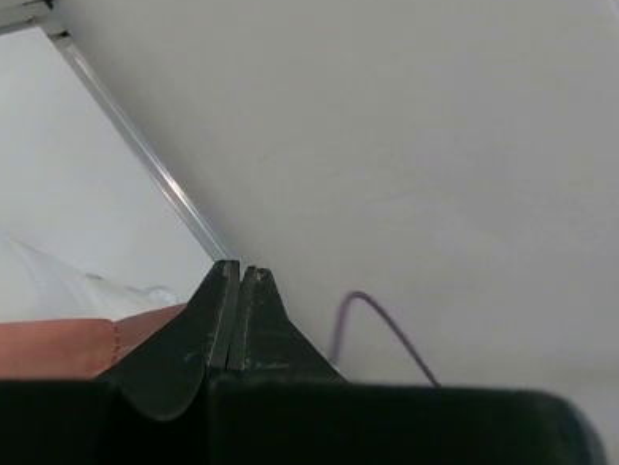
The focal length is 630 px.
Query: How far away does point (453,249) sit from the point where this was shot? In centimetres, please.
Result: Around 82.2 centimetres
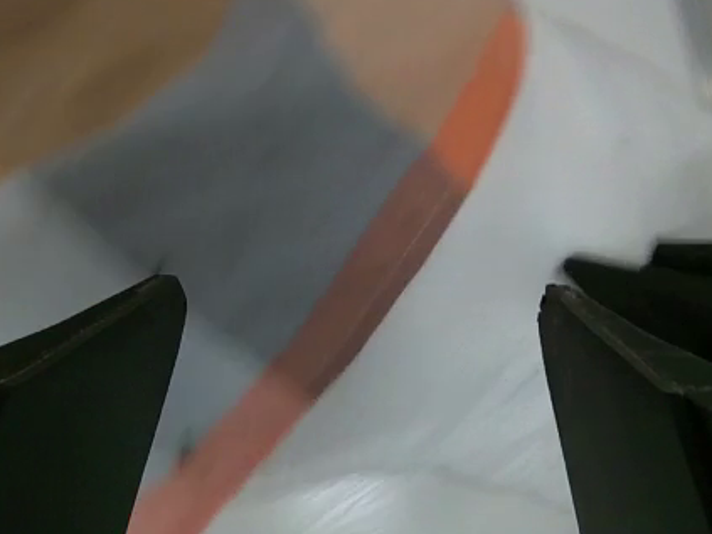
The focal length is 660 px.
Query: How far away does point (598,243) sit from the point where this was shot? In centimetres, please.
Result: Around 33.0 centimetres
